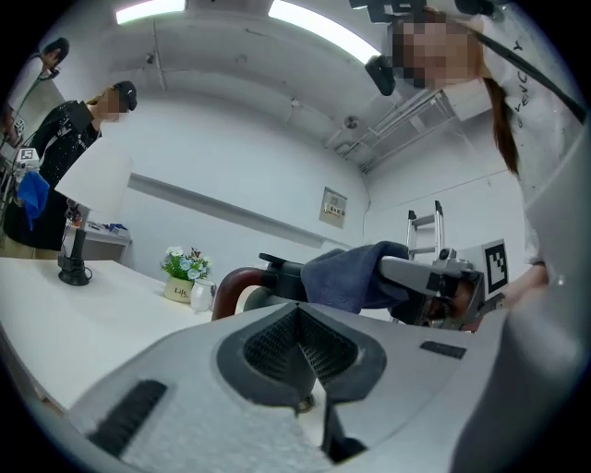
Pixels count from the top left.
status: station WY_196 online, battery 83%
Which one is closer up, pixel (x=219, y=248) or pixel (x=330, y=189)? pixel (x=219, y=248)
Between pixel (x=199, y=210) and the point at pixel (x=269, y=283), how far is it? 1.76m
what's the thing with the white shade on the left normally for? Lighting up a room or desk
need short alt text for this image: Gripper-camera view of people working around a white table in a bright room.
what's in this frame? A fisheye wrist view of a white-walled room, with gripper jaws up front, a white table holding a lamp and potted flowers, a dark cloth by another gripper device, and a few people around.
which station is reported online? WY_196
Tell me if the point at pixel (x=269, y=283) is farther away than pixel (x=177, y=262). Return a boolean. false
